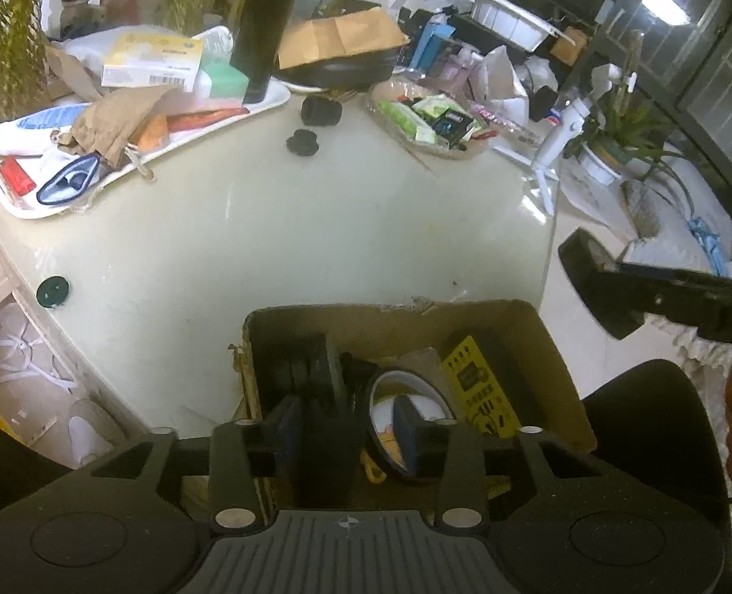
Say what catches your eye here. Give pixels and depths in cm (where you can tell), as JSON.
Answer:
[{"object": "crowded white tray", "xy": [32, 210], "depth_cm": 24.1}, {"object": "open cardboard box", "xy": [547, 344], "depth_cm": 28.8}, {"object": "round shiny dish", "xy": [403, 391]}, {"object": "flat black slab", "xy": [325, 453]}]

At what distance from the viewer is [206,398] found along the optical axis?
24.2cm

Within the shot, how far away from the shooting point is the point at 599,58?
3.848 feet

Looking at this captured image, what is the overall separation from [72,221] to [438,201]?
43.3 cm

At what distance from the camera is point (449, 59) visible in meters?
0.736

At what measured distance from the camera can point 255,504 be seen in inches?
2.45

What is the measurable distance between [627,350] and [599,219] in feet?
1.800

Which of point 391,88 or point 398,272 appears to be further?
point 391,88

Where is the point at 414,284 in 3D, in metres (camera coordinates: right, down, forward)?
(0.049, -0.013, 0.386)

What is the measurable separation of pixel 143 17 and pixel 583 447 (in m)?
0.995

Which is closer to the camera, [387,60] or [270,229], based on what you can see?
[270,229]

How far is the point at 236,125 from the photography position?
445mm

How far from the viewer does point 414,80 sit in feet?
2.389

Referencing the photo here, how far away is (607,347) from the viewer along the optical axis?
1255mm

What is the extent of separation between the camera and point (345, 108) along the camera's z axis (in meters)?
0.574

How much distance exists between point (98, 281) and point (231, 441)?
10.19 inches

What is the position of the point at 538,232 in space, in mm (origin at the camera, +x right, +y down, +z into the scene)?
(275, -104, 563)

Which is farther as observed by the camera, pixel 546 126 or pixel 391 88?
pixel 546 126
